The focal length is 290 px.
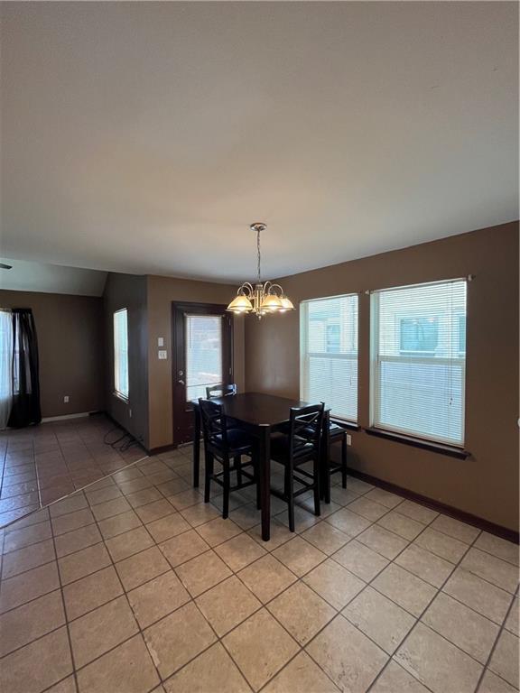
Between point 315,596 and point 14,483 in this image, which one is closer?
point 315,596

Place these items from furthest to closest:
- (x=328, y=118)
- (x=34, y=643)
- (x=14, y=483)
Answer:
1. (x=14, y=483)
2. (x=34, y=643)
3. (x=328, y=118)

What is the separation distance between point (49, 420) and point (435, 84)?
22.4ft

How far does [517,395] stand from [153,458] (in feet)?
12.6

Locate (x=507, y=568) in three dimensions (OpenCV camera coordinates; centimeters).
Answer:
(169, 151, 200)

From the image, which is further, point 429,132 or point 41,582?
point 41,582

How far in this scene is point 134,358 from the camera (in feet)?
14.3

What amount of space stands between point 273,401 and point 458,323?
6.24ft

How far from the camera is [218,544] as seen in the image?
2.24m

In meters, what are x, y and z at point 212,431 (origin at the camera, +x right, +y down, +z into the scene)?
(-0.44, 0.80, 2.76)

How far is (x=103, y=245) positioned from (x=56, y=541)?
2.50 metres

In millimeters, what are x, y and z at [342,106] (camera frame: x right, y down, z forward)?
(313, -911, 1114)

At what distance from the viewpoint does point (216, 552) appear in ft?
7.07

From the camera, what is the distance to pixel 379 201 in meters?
1.90

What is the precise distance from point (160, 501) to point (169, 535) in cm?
54

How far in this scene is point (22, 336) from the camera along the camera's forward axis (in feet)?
16.9

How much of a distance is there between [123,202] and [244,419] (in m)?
1.81

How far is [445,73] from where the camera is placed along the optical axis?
979 mm

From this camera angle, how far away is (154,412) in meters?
3.94

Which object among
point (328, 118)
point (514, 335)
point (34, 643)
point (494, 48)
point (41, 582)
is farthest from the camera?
point (514, 335)

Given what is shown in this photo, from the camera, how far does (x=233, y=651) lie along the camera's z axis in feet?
4.83

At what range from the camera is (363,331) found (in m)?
3.21

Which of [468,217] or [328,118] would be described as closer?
[328,118]
